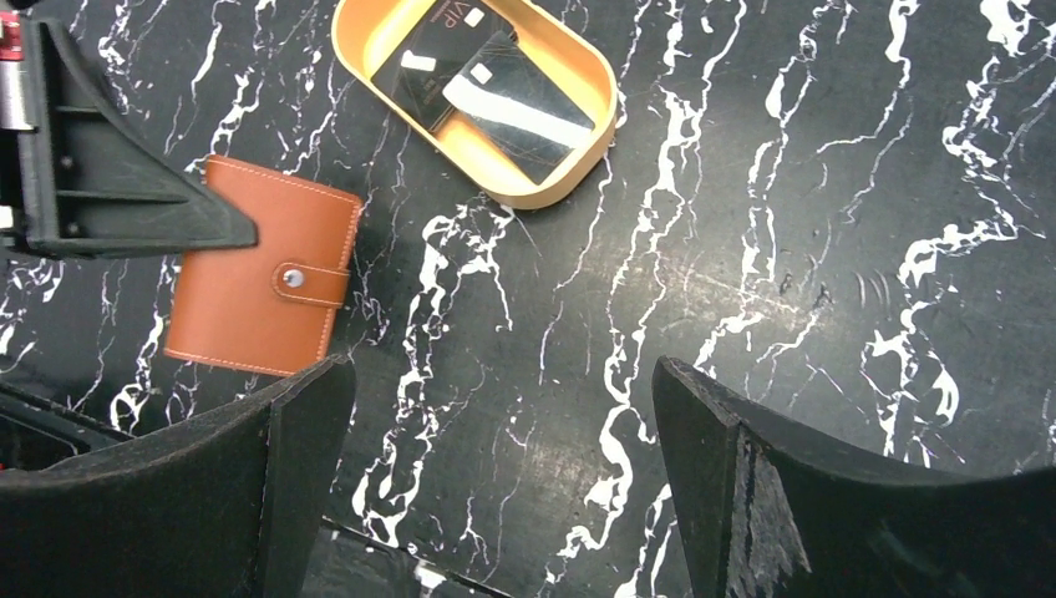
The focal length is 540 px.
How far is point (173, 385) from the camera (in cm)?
38.9
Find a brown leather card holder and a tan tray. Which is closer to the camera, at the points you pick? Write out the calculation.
Brown leather card holder: at (258, 299), depth ≈ 27.8 cm
Tan tray: at (364, 44), depth ≈ 36.4 cm
Depths: 27.8 < 36.4
Closer: brown leather card holder
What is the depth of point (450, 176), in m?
0.363
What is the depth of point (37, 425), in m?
0.403
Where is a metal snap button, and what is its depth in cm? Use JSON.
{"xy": [292, 277], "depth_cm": 28.2}
